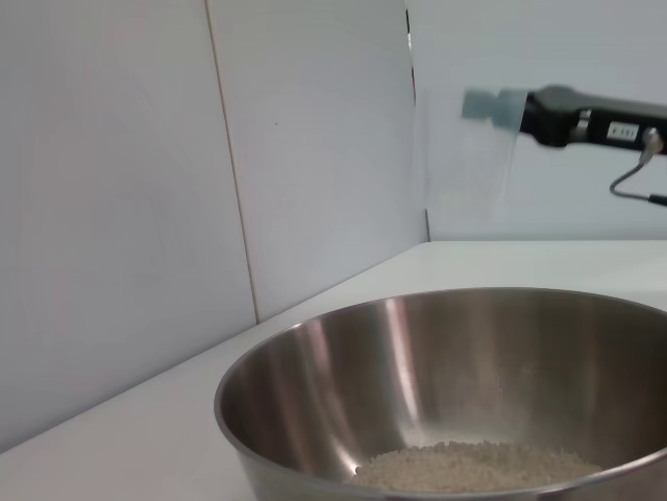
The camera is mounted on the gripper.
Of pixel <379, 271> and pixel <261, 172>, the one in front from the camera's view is pixel <261, 172>.
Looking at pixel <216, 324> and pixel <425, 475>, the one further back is pixel <216, 324>.
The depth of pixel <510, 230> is 35 inches.
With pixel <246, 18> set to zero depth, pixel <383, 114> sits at 8 inches.
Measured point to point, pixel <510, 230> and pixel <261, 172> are 16 inches apart.
